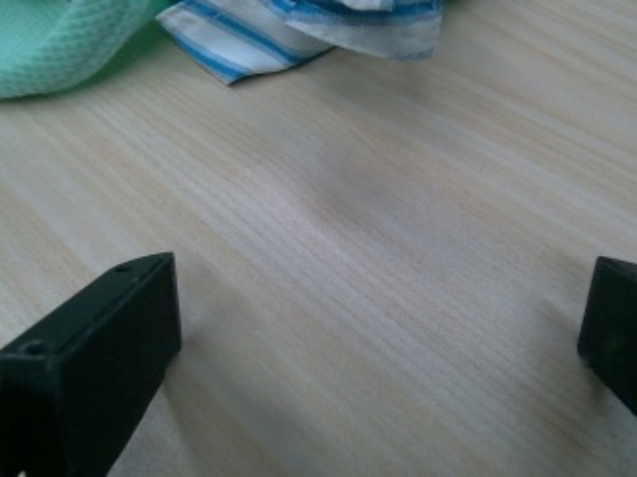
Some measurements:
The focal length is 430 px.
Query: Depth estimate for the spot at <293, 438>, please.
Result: around 8.9 centimeters
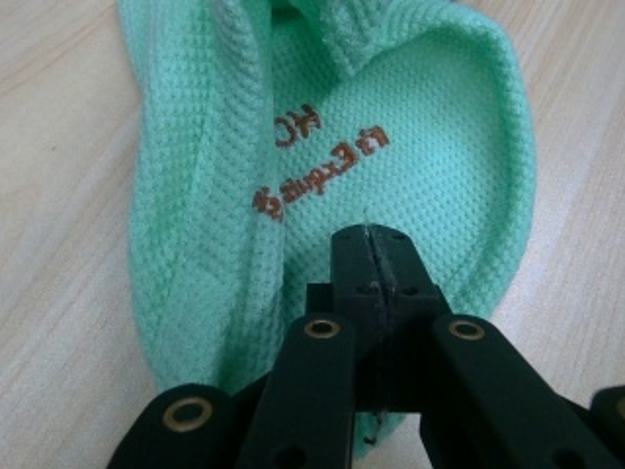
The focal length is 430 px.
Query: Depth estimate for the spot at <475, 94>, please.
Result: around 11.1 centimeters
